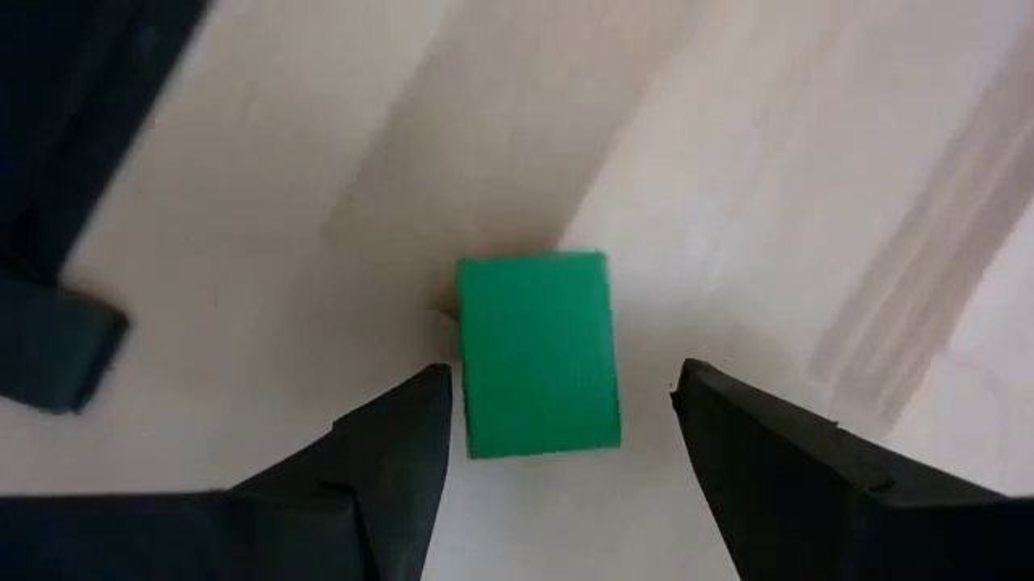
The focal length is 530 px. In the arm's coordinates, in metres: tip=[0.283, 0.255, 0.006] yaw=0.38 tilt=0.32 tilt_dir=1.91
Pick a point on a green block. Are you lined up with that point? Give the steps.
Green block: pixel (537, 333)
Where the gripper would land: (570, 381)
Error right in the image ~ -0.007 m
Error up in the image ~ 0.012 m
Image right, in the arm's axes = (cos(yaw), sin(yaw)) = (cos(0.38), sin(0.38)) = (0.929, 0.371)
Image up, in the arm's axes = (-sin(yaw), cos(yaw)) = (-0.371, 0.929)
Move = error right * image right + error up * image up = -0.007 * (0.929, 0.371) + 0.012 * (-0.371, 0.929) = (-0.011, 0.009) m
New position = tip + move = (0.283, 0.255) + (-0.011, 0.009) = (0.272, 0.264) m
Length of the move = sqrt((-0.011)**2 + 0.009**2) = 0.014 m
Lined up (within 0.02 m)? 0.014 < 0.02, so yes
